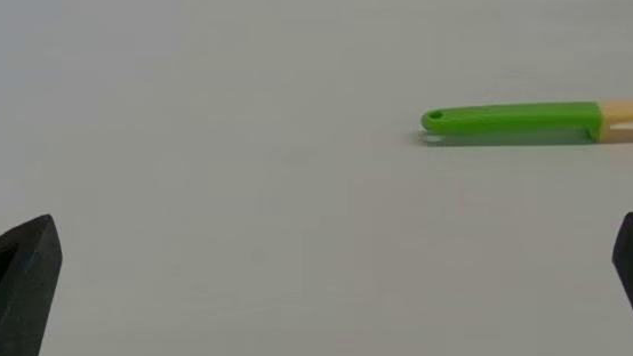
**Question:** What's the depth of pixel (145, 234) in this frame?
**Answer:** Around 29.4 centimetres

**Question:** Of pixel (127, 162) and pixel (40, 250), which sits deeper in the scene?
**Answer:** Pixel (127, 162)

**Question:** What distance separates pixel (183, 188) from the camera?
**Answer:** Around 31.9 centimetres

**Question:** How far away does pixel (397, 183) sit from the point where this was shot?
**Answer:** Around 31.8 centimetres

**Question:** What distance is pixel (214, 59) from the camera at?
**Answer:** Around 42.4 centimetres

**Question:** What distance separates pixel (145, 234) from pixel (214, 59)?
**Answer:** Around 15.7 centimetres

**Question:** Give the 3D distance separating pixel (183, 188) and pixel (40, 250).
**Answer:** Around 21.0 centimetres

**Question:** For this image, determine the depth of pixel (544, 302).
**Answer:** Around 25.5 centimetres

